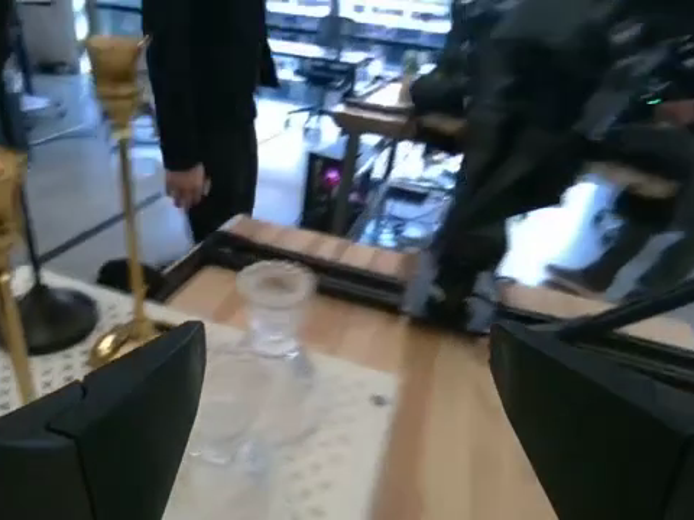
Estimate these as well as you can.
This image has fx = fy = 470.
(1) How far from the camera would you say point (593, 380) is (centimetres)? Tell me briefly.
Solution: 7.7 cm, roughly.
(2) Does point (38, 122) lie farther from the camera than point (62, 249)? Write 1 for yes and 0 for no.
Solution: 1
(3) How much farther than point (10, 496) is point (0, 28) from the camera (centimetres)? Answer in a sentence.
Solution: It's 18.3 cm farther away.
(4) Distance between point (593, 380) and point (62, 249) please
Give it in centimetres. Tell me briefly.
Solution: Roughly 279.8 cm.
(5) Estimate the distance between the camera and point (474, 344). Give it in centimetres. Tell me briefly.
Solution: Close to 65.4 cm.
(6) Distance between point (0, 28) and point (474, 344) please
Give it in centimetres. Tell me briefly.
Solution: About 60.2 cm, straight-line.
